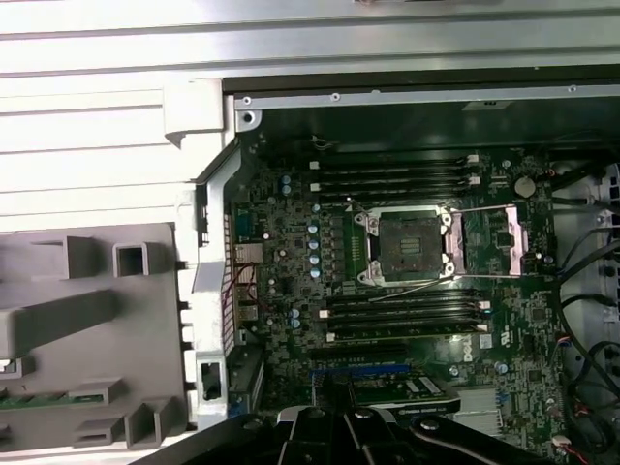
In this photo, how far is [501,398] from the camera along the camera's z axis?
14.12 inches

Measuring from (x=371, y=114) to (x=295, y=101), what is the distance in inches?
2.10

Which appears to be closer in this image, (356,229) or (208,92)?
(208,92)

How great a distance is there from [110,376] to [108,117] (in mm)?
255

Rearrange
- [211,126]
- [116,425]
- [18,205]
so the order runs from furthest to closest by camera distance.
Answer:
[18,205]
[116,425]
[211,126]

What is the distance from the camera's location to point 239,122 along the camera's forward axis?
0.711 ft

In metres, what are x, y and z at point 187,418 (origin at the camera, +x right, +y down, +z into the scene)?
(-0.119, 0.176, 0.372)

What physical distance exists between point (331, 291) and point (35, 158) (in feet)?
1.059

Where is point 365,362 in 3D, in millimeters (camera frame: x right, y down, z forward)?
(53, 117, 360)

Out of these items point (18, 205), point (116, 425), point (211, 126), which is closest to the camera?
point (211, 126)

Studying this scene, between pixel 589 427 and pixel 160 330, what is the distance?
1.375ft

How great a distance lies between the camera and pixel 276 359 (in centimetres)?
35.9

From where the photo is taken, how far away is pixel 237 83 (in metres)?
0.214

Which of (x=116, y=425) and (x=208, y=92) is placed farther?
(x=116, y=425)

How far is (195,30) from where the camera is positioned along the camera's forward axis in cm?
38.5

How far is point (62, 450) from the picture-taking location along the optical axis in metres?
0.365

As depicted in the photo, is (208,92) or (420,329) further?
(420,329)

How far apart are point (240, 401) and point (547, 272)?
0.308 meters

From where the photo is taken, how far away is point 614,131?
13.00 inches

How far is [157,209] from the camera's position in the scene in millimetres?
381

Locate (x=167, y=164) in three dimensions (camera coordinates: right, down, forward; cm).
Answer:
(-14.1, -7.3, 38.2)

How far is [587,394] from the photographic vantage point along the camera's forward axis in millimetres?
364

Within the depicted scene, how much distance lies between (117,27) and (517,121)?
383 mm
